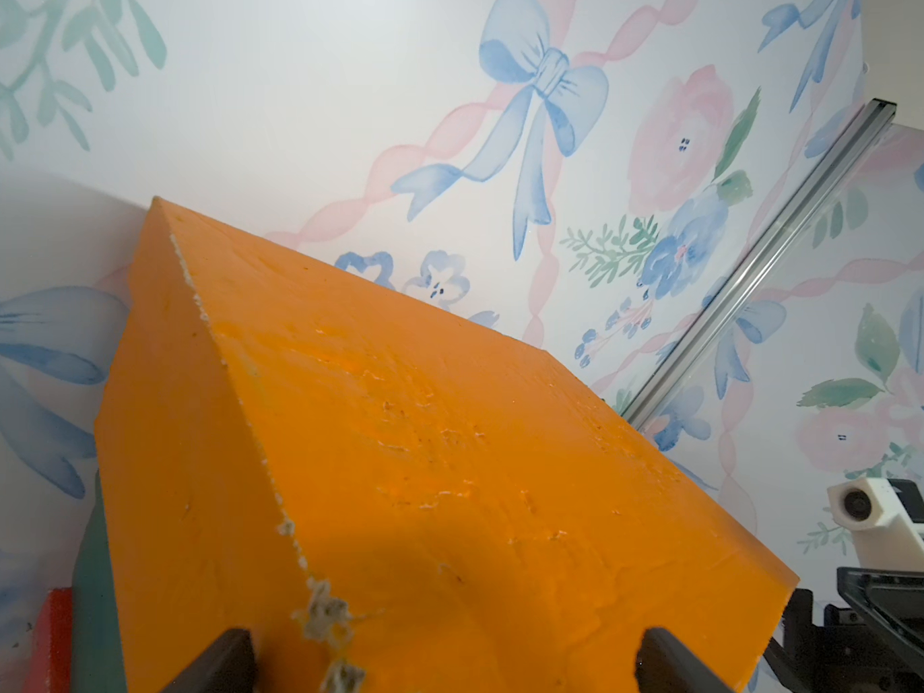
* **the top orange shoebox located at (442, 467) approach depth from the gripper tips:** 6.3 cm
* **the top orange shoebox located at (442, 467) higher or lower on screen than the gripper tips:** higher
